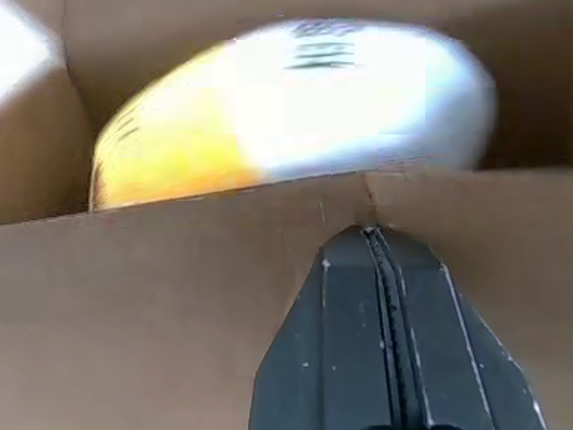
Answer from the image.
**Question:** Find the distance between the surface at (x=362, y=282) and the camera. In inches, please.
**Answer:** 2.9 inches.

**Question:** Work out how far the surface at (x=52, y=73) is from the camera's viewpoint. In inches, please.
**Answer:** 7.8 inches.

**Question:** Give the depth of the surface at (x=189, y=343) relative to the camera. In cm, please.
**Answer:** 11.4 centimeters.

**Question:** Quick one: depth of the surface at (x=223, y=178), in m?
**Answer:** 0.123 meters.

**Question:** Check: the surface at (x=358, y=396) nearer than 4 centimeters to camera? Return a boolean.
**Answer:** False

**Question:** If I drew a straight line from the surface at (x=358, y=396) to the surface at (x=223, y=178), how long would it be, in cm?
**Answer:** 7.2 centimeters.

